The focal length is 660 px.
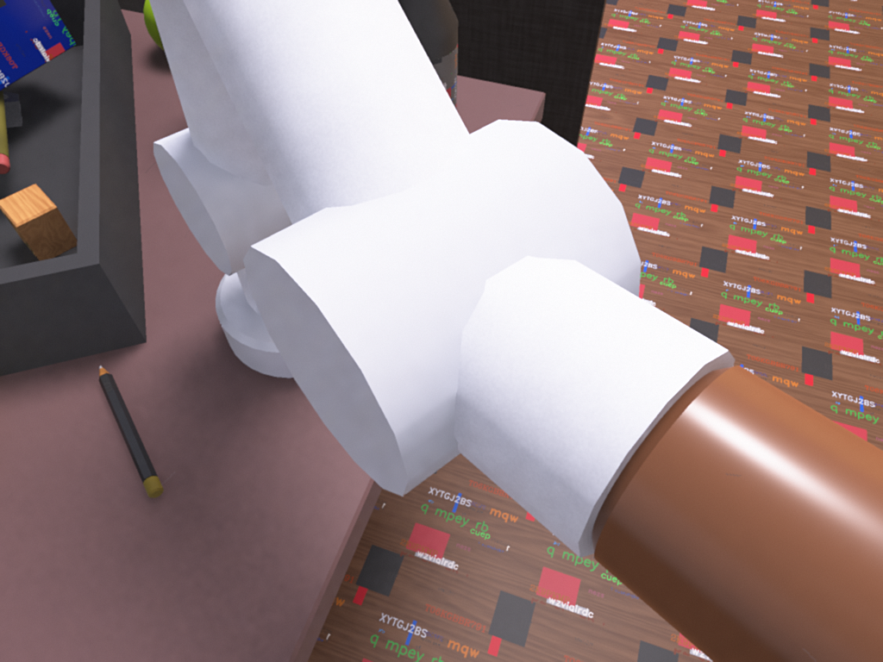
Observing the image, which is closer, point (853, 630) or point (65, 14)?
point (853, 630)

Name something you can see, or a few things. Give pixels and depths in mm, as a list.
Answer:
- block [38, 222]: 446 mm

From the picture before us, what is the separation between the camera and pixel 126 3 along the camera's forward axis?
1038 mm

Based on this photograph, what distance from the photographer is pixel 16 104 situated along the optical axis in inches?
21.18

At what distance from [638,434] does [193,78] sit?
0.23 meters

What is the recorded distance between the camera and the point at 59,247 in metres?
0.47

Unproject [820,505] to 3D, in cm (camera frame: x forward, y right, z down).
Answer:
(10.9, 6.3, 2.9)

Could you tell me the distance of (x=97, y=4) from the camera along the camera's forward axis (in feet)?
1.79

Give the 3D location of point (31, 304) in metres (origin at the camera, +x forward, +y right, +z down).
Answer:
(0.378, -0.235, -0.015)

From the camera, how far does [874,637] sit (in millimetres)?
100

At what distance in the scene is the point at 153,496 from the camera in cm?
36.2

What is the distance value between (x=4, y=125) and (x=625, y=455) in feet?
1.82

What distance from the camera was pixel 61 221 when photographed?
1.501 ft

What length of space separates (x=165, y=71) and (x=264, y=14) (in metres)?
0.53

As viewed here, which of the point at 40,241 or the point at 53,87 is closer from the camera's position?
the point at 40,241

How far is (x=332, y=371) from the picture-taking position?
15.4cm

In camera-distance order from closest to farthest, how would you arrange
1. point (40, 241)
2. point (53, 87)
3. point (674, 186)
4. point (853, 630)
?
point (853, 630)
point (40, 241)
point (53, 87)
point (674, 186)

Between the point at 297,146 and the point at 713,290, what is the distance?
4.089 feet
